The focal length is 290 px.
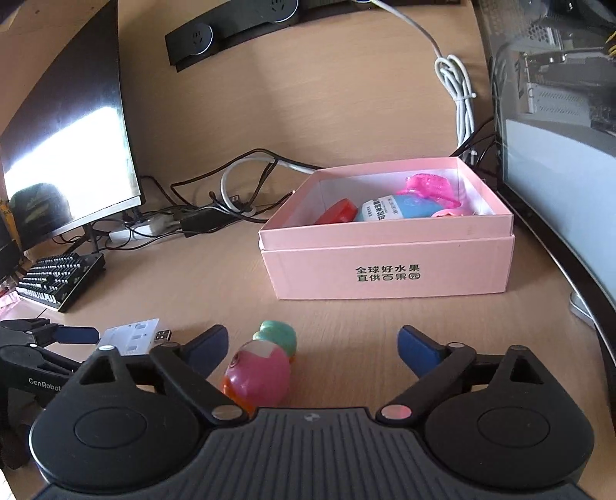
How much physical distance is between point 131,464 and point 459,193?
386 mm

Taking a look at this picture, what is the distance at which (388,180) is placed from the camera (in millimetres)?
357

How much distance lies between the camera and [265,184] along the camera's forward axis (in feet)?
1.620

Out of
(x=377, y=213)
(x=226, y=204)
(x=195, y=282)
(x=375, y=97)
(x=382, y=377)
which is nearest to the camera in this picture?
(x=382, y=377)

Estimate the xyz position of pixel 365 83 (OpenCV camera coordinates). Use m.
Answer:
(0.078, -0.265, 0.362)

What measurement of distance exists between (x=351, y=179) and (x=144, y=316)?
12.21 inches

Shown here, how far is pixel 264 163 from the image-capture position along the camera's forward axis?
1.548ft

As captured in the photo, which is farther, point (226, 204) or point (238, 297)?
point (226, 204)

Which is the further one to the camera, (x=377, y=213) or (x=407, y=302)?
(x=377, y=213)

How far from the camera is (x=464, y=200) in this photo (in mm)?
307

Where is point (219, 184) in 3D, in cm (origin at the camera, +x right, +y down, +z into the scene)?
(-17.6, -15.0, 51.6)

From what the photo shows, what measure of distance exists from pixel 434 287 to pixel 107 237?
2.461 feet

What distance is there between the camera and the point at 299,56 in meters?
0.361

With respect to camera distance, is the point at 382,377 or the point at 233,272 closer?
the point at 382,377

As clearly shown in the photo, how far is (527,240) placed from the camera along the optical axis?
246mm

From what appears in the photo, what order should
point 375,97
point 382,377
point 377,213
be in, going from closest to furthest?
point 382,377 → point 377,213 → point 375,97

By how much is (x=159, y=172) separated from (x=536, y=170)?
2.107ft

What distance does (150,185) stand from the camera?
0.555 m

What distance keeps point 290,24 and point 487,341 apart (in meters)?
0.467

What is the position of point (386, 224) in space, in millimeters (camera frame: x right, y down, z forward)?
(52, -27, 195)

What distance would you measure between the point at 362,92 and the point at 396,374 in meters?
0.383

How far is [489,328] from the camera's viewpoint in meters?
0.174

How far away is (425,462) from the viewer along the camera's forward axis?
1.53 inches
